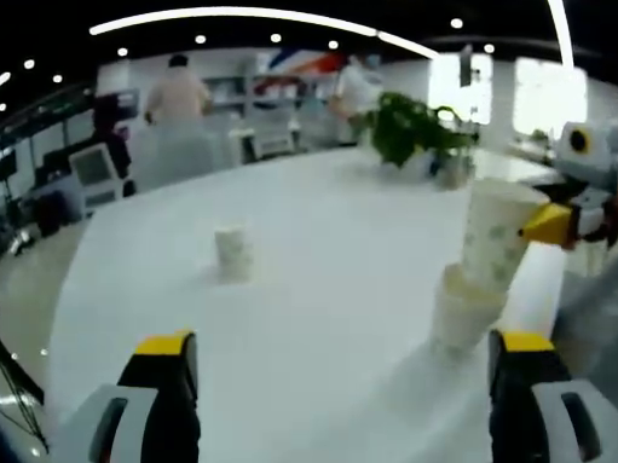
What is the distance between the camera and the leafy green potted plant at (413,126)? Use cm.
That's 67.8 centimeters.

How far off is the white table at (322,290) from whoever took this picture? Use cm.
Estimated at 36.8 centimeters.

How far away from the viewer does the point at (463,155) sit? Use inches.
That's 28.1 inches.

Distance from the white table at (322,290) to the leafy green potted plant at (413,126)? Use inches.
22.9 inches

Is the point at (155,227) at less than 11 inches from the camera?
no

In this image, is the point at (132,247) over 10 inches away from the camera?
yes

